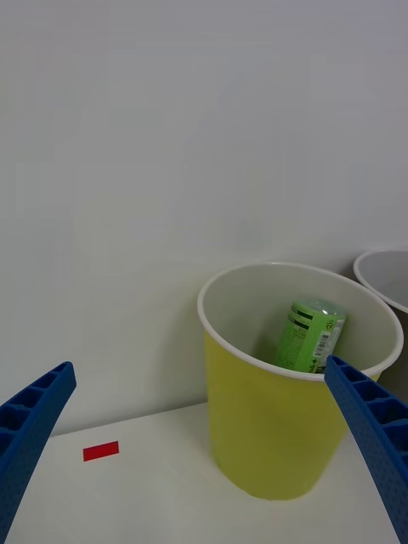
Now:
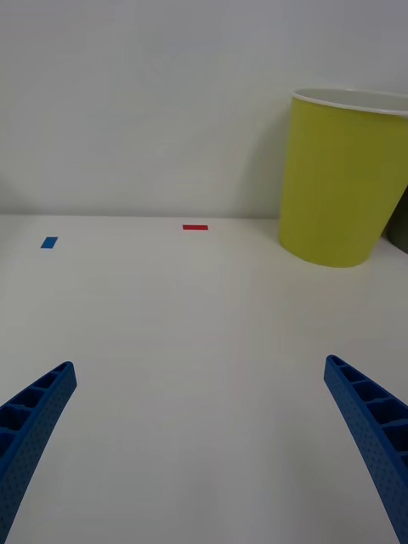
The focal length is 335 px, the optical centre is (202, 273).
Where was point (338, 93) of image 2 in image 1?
[258, 271]
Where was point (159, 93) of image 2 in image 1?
[23, 304]
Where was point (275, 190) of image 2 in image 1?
[200, 373]
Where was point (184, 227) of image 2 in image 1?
[85, 454]
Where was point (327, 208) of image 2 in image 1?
[269, 452]
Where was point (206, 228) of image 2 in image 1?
[116, 447]
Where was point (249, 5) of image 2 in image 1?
[131, 196]
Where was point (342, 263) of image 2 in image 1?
[296, 494]
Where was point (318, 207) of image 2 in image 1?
[257, 450]
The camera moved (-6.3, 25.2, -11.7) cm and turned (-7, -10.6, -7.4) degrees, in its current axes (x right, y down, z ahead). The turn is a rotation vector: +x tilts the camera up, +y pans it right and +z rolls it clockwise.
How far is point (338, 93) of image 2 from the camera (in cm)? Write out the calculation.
Match in image 1: (258, 271)
Lens distortion: small
With the camera's turn undone = (258, 271) rotated by (7, 10.6, 7.4) degrees = (328, 241)
Disparity in y = 241 - 93 = 148 px
Pixels from centre = 241 - 273 = -32 px
Depth = (focal length * move down - pixels from centre * move ahead) / disparity = (335 * 25.2 - (-32) * (-11.7)) / 148 = (8442 - 374.4) / 148 = 8067.6 / 148 = 54.5 cm
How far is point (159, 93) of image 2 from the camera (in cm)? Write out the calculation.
Match in image 1: (23, 304)
Lens distortion: small
With the camera's turn undone = (23, 304) rotated by (7, 10.6, 7.4) degrees = (96, 244)
Disparity in y = 244 - 93 = 151 px
Pixels from centre = 244 - 273 = -29 px
Depth = (focal length * move down - pixels from centre * move ahead) / disparity = (335 * 25.2 - (-29) * (-11.7)) / 151 = (8442 - 339.3) / 151 = 8102.7 / 151 = 53.7 cm
